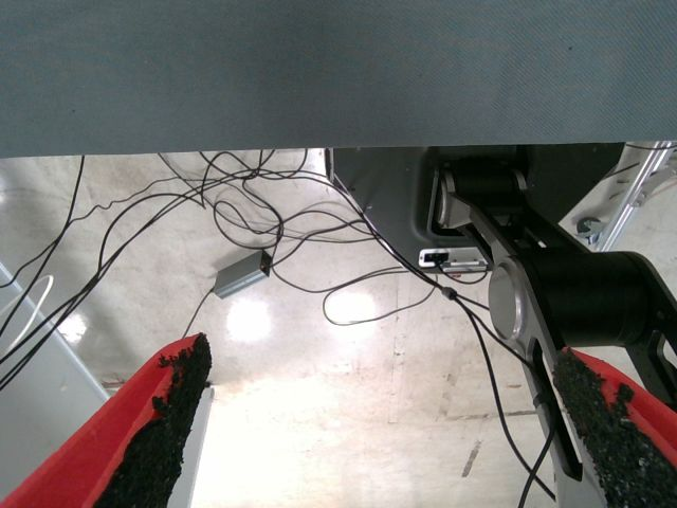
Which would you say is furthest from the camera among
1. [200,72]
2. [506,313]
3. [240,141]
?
[506,313]

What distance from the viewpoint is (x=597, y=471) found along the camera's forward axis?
3.32 inches

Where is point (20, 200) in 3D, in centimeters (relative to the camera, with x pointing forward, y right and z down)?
(121.5, -97.2, -17.3)

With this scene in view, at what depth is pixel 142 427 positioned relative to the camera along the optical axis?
0.220 feet

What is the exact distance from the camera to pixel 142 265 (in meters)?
1.420

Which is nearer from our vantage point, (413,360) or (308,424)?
(413,360)

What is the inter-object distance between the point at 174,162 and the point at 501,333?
3.275ft

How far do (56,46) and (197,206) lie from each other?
115.4cm

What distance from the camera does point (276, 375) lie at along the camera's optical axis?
6.288 feet

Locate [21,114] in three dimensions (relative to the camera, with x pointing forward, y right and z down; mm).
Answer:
(177, -141, -63)

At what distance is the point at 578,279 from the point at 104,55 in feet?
1.686

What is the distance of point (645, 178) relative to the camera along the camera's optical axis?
111.9cm

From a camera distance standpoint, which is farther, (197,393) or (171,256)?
(171,256)

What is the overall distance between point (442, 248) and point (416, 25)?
0.851 meters

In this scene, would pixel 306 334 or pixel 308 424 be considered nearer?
pixel 306 334

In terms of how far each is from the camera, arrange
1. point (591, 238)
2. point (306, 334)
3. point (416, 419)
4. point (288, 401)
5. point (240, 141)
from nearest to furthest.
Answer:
point (240, 141), point (591, 238), point (306, 334), point (288, 401), point (416, 419)

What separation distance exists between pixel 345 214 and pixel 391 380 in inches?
40.00

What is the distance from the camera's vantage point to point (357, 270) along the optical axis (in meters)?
1.468

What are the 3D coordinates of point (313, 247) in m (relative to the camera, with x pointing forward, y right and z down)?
(1.386, -0.108, -0.038)

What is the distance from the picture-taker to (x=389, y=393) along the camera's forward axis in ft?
6.757

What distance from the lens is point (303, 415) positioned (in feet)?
7.192

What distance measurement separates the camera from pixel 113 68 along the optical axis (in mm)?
166

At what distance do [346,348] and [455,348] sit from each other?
48.1 centimetres
